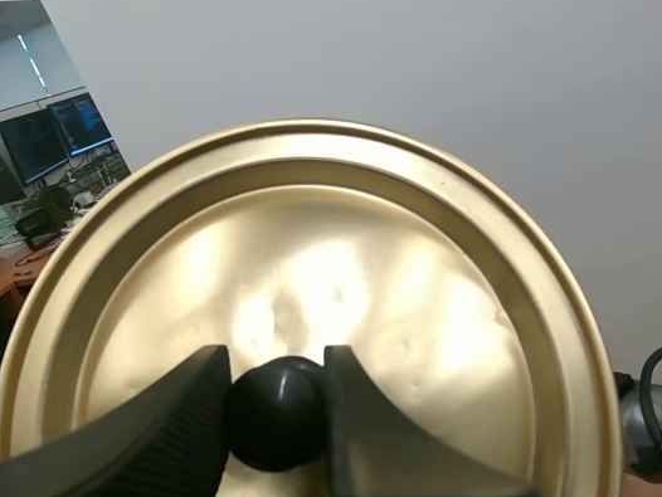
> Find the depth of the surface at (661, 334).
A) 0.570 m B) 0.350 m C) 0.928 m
A)
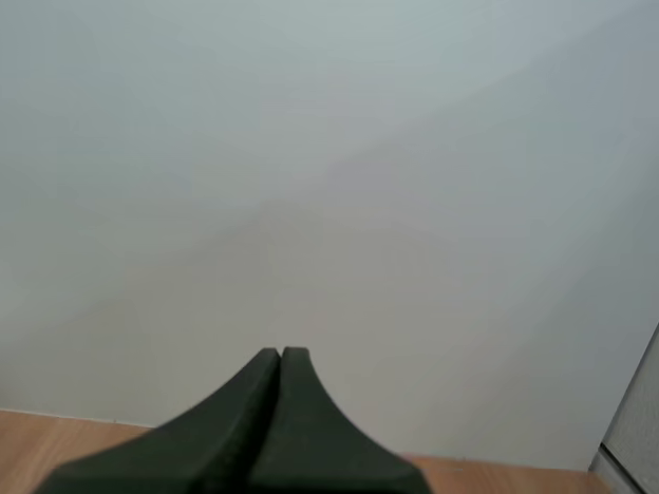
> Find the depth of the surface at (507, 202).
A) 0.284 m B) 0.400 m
B)
